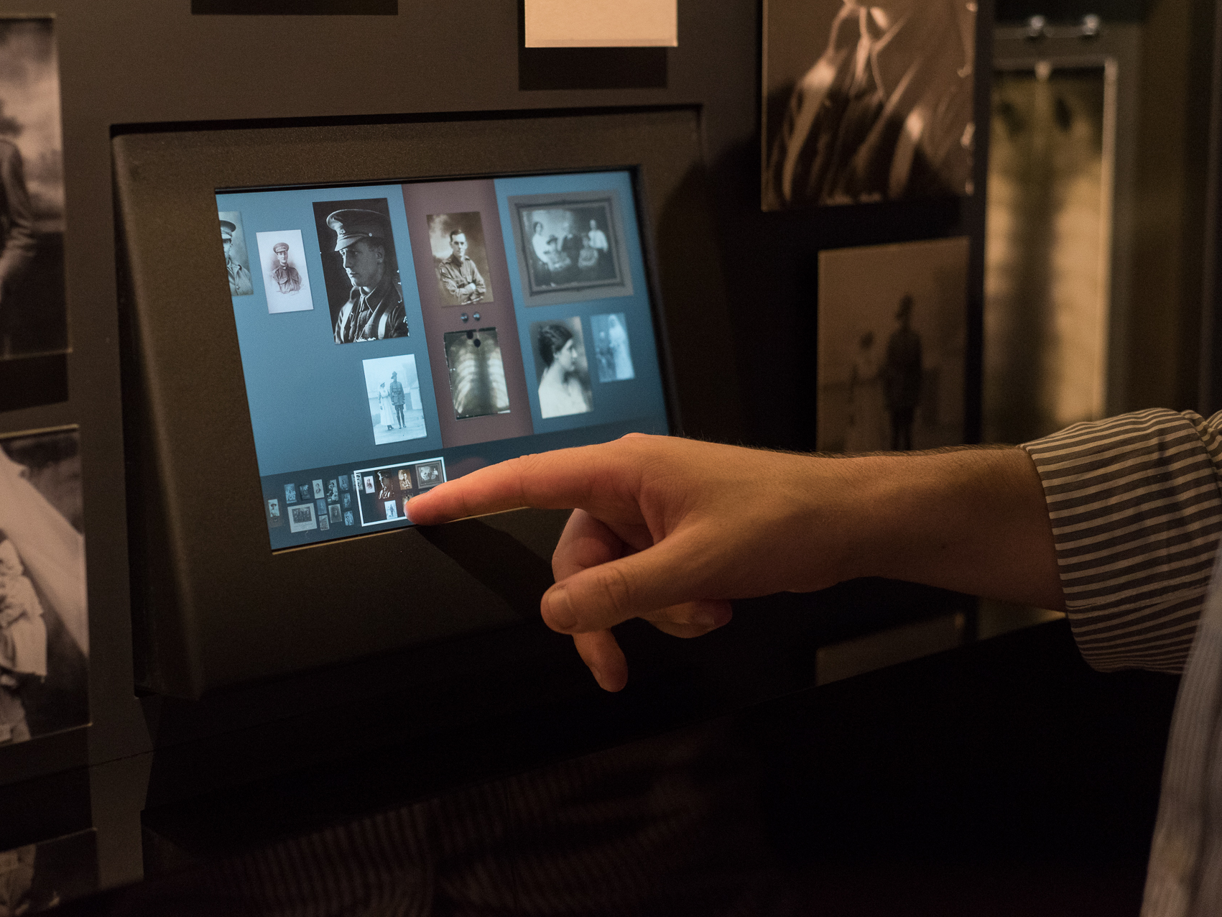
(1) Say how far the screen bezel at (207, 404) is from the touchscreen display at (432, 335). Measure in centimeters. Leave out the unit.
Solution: 13.0
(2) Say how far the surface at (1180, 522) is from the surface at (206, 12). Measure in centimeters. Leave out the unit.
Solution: 54.1
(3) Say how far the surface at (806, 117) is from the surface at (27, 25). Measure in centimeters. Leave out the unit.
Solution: 47.0
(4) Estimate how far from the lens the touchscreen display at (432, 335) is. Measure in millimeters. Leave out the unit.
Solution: 853
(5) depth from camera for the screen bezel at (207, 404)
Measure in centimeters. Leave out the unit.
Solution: 78.6
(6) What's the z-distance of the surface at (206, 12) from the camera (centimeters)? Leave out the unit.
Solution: 80.6
